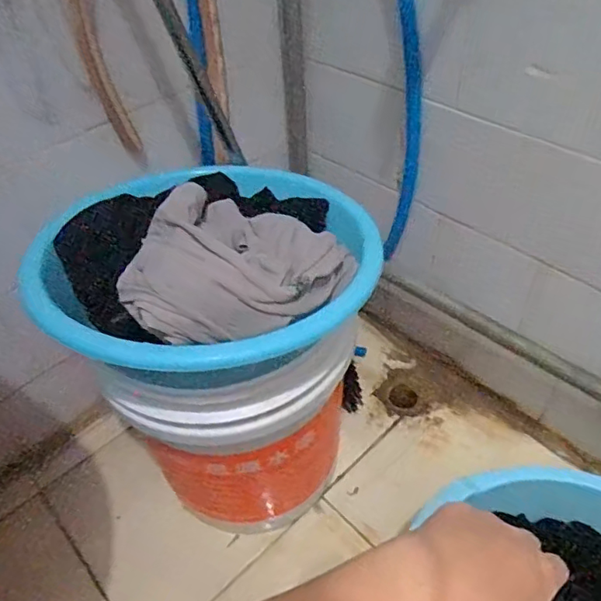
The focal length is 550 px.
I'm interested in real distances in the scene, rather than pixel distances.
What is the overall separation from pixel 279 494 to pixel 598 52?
0.643m

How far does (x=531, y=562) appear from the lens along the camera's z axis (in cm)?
31.5

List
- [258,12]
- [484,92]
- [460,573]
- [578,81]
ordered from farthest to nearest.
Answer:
1. [258,12]
2. [484,92]
3. [578,81]
4. [460,573]

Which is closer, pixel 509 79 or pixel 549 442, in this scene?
pixel 509 79

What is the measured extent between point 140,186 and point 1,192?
204 mm

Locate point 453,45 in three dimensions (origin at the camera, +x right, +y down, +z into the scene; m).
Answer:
(0.173, -0.287, 0.618)

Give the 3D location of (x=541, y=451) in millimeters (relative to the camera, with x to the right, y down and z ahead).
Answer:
(363, 227, 825)

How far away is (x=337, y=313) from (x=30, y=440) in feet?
1.920

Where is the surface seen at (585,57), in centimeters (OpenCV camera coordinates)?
(28.3, -24.1, 54.4)

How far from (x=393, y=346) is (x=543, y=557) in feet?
2.151

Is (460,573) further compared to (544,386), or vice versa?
(544,386)

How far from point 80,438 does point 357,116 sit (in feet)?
2.139

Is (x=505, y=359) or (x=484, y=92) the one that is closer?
(x=484, y=92)

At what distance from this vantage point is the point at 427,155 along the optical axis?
715mm

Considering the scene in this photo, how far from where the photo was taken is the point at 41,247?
0.538m

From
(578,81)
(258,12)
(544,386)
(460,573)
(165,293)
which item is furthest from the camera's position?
(544,386)

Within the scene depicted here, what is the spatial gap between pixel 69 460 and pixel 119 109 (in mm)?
533

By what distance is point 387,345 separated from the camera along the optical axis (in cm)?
97.8

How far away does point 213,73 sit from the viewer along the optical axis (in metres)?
0.709

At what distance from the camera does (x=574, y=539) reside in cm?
66.4

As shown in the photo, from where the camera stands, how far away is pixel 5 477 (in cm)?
79.2

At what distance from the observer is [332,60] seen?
2.502 feet

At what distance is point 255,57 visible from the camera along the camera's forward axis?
2.511 feet
